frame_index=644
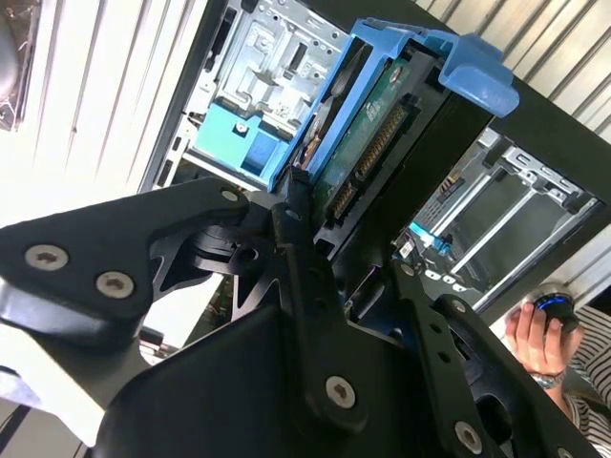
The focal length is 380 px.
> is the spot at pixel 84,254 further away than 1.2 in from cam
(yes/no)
yes
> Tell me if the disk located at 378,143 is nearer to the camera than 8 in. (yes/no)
yes
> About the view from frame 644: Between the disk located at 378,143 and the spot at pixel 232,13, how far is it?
7.3 in
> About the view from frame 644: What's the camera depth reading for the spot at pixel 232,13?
9.8 in
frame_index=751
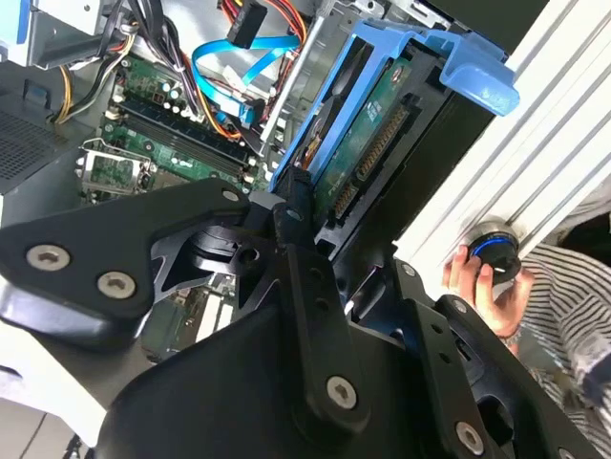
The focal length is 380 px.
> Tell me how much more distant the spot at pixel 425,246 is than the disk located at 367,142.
14.8 in
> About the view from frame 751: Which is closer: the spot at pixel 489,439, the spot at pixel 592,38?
the spot at pixel 489,439
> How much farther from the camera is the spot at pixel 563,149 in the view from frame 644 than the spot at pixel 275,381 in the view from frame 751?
8.5 in
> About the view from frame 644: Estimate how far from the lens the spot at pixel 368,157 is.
4.8 in
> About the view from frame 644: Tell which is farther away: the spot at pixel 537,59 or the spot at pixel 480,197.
the spot at pixel 480,197
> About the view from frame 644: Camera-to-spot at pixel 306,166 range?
6.7 in
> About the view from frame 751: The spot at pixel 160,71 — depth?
14.5 in
